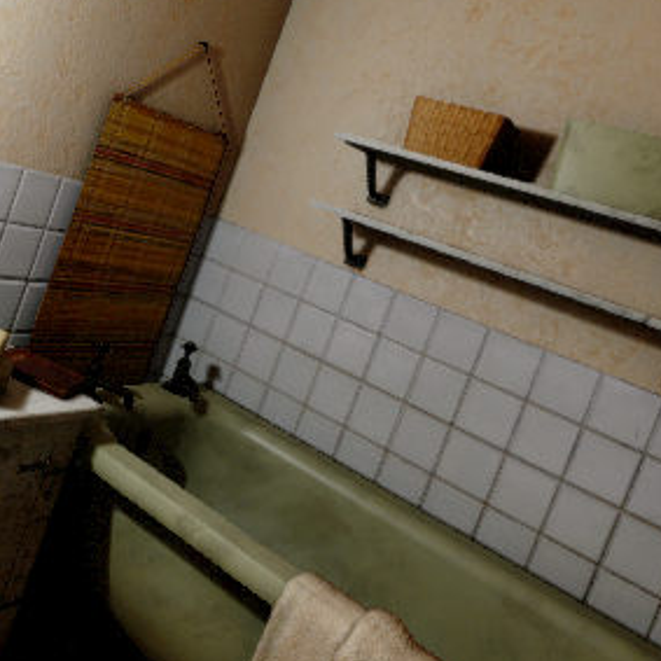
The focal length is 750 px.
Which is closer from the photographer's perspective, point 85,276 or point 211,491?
point 85,276

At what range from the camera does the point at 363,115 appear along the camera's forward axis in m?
2.94

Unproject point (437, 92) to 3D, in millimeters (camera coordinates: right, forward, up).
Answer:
(388, 2833, 897)

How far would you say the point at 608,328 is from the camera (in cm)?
264

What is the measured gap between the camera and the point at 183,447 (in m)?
2.96

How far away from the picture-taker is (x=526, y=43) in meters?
2.71

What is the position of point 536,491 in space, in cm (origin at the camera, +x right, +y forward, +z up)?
(62, 274, -49)

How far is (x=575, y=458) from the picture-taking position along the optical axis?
2.69 m

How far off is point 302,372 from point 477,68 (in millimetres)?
1316

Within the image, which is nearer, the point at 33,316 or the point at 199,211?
the point at 33,316

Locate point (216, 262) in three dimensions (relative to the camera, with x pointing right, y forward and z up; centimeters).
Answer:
(-50, 320, 30)

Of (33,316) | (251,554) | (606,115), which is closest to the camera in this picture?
(251,554)

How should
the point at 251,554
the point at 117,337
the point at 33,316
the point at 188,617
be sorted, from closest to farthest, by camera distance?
1. the point at 251,554
2. the point at 188,617
3. the point at 33,316
4. the point at 117,337

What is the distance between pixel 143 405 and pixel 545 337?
1.38 m

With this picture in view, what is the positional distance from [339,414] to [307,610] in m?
1.15

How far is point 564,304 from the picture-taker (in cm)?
269

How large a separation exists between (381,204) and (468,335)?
0.56 m

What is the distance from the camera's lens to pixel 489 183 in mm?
2479

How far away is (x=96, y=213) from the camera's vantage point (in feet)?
8.16

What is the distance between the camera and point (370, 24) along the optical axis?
2.93 m

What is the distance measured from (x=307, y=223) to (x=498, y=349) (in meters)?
0.85

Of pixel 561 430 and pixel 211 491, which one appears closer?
pixel 561 430

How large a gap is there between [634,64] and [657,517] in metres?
1.40
